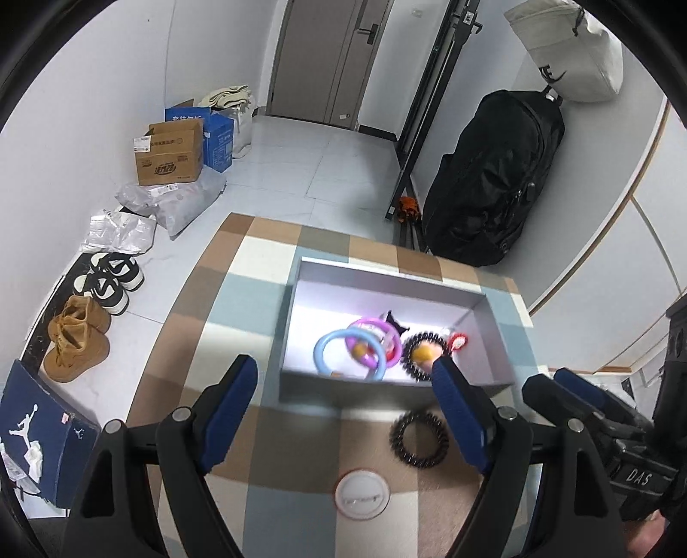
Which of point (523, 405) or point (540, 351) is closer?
point (523, 405)

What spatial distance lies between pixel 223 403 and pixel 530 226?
0.607 metres

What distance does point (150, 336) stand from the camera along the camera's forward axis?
579mm

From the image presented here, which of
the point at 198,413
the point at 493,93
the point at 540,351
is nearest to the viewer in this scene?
the point at 198,413

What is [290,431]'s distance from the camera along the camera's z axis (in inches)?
6.85

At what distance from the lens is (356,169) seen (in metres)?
1.495

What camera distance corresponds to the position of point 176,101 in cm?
83.2

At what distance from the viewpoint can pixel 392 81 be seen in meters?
1.705

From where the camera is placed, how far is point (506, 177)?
1.258 ft

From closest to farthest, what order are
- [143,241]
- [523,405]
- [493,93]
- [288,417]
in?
[288,417], [523,405], [493,93], [143,241]

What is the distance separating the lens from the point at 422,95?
1.539 m

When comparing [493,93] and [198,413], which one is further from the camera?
[493,93]

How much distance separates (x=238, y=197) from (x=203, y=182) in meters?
0.191

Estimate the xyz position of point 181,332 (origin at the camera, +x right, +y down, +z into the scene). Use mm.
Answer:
(-141, 35, 199)

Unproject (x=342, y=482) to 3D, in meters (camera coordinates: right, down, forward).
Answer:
(0.000, 0.136, 0.154)

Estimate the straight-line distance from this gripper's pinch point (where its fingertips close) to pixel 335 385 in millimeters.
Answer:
32

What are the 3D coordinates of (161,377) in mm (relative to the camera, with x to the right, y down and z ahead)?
(-146, 69, 168)

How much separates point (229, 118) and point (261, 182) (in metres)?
0.399

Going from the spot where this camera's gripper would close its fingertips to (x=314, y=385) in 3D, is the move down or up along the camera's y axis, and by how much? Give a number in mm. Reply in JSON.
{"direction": "down", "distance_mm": 23}

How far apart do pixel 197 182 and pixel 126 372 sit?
2.421 feet

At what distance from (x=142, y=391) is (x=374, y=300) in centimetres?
21.9

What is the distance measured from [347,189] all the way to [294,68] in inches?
60.23

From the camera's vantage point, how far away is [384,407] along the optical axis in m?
0.192

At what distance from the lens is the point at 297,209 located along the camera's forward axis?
1.086 meters

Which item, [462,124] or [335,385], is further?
[462,124]

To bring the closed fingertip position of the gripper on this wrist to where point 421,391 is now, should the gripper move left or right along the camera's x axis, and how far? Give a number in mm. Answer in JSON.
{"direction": "right", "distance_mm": 53}

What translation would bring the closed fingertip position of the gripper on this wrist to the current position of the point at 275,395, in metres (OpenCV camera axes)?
(-0.052, 0.045, 0.059)
